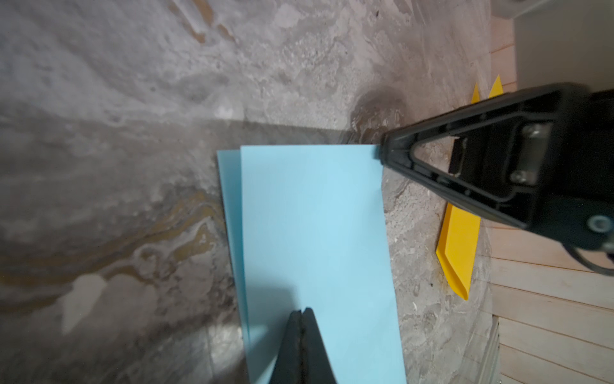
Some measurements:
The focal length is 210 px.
Which of these two is further from the camera: point (224,366), point (483,205)?
Answer:
point (483,205)
From the camera, how far is point (194,78), in centimetres? Leave out the unit.
Answer:
7.0
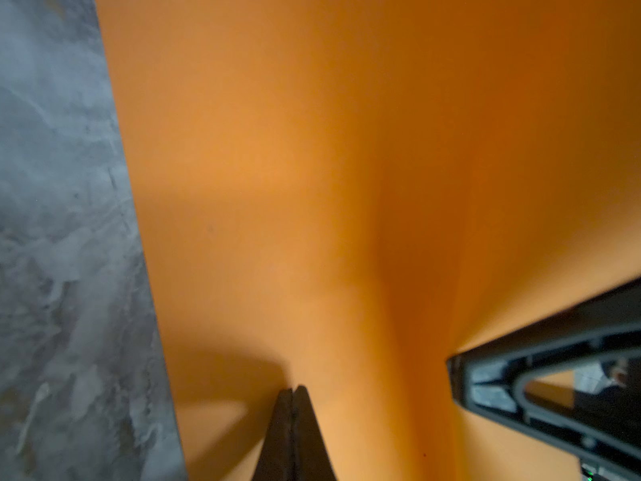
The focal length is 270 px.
From the camera, how far is point (295,168), in centimetres? Leave out the unit.
Answer:
8.4
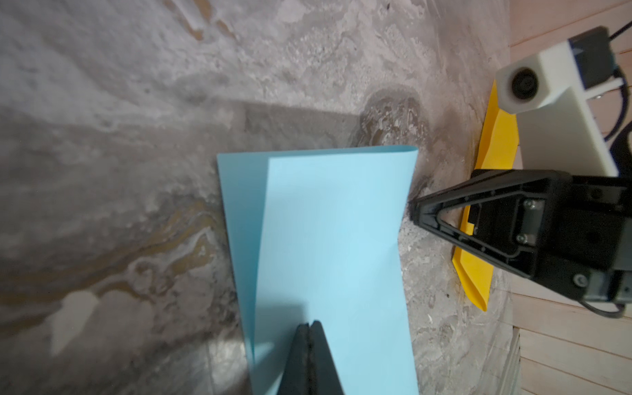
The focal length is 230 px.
From the camera, how far is point (380,97), in centimetres? Leave out the unit.
Answer:
13.7
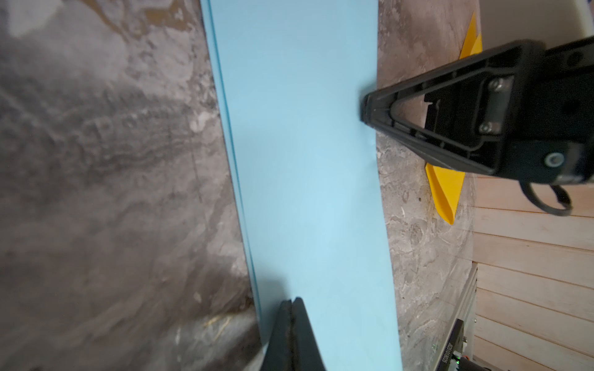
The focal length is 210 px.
From the camera, how far is point (347,151), in centimetres? Leave out the unit.
Answer:
11.8
